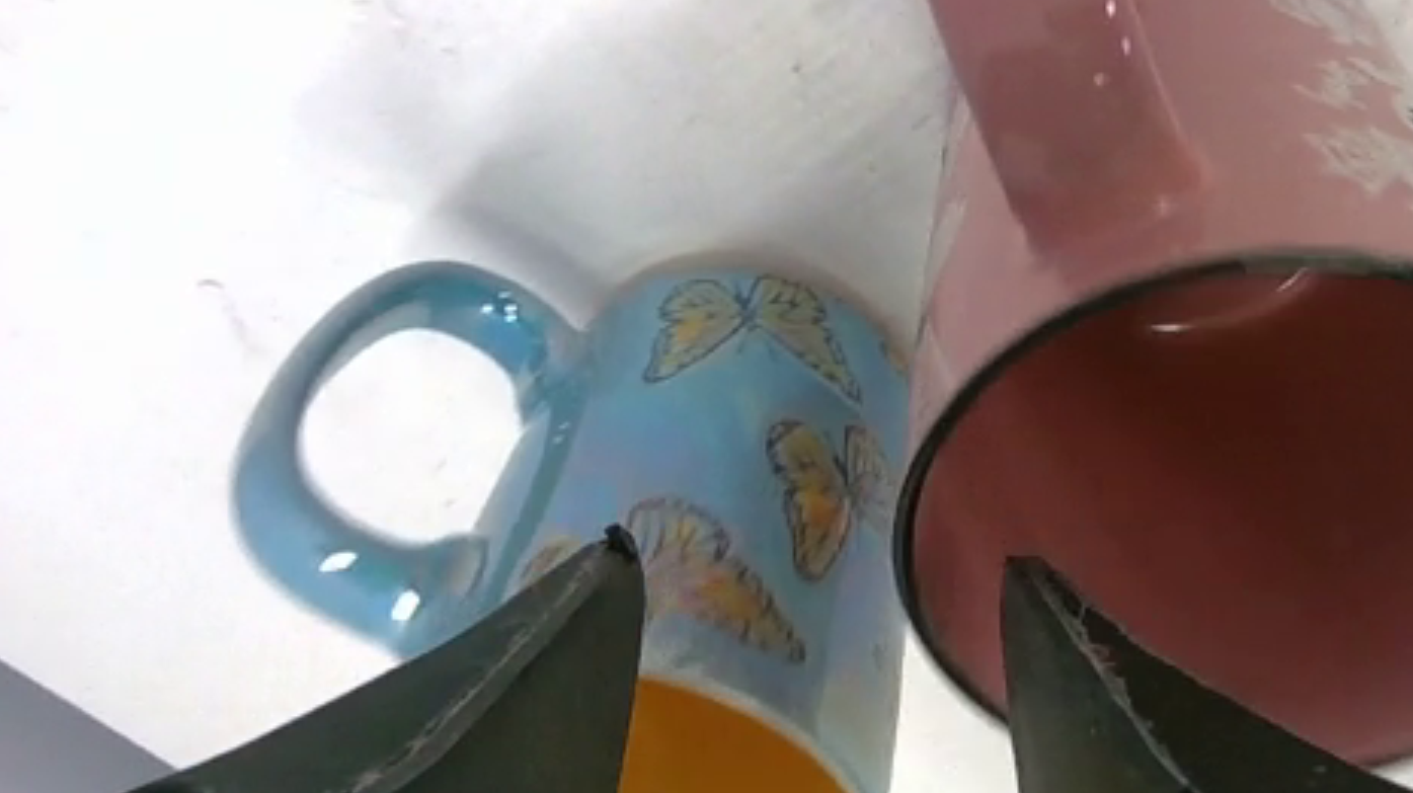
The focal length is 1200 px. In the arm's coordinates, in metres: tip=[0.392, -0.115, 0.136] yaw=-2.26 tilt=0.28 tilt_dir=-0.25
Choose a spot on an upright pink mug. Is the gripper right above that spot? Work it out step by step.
Upright pink mug: at (1271, 457)
Spot straight below the gripper: (909, 183)
Error right in the image ~ 0.070 m
Error up in the image ~ -0.024 m
Image right, in the arm's axes = (cos(yaw), sin(yaw)) = (cos(-2.26), sin(-2.26)) = (-0.636, -0.772)
Image up, in the arm's axes = (-sin(yaw), cos(yaw)) = (0.772, -0.636)
Move = error right * image right + error up * image up = 0.070 * (-0.636, -0.772) + (-0.024) * (0.772, -0.636) = (-0.063, -0.039) m
Goal = tip + move = (0.392, -0.115) + (-0.063, -0.039) = (0.329, -0.154) m
Distance to move = sqrt((-0.063)**2 + (-0.039)**2) = 0.074 m
Lined up (within 0.02 m)? 0.074 >= 0.02, so no
